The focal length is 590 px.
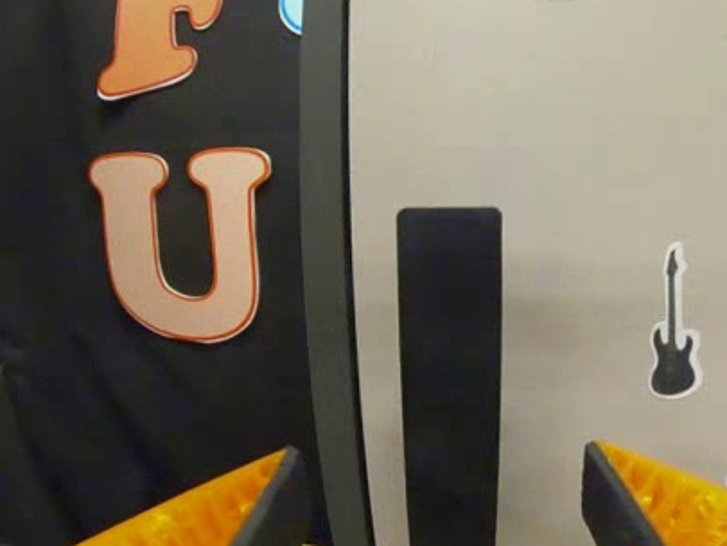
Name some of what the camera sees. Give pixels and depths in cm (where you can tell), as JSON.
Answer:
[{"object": "shoe cabinet", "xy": [332, 83], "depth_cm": 18.1}, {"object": "tall black rectangular handle", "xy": [449, 387]}]

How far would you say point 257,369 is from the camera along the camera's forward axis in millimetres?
789

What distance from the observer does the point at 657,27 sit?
0.162 meters

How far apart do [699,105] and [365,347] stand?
0.147m

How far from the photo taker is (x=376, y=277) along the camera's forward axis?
0.191 meters

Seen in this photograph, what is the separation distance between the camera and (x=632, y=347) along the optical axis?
18.4 centimetres

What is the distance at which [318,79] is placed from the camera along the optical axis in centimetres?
18.1

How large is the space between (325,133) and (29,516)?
1.060 meters

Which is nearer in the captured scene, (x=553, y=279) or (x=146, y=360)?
(x=553, y=279)

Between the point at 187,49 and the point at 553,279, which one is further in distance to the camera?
the point at 187,49

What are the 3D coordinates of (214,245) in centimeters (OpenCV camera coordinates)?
(-20.0, -3.9, 77.2)

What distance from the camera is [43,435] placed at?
874 millimetres

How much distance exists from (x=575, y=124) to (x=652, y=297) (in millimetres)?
71

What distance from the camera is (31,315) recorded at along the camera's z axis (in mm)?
850

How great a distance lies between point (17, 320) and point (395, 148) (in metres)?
0.901

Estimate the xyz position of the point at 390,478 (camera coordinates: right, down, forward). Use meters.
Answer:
(0.008, 0.086, 0.203)

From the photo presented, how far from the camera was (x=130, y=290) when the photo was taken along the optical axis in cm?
81.7
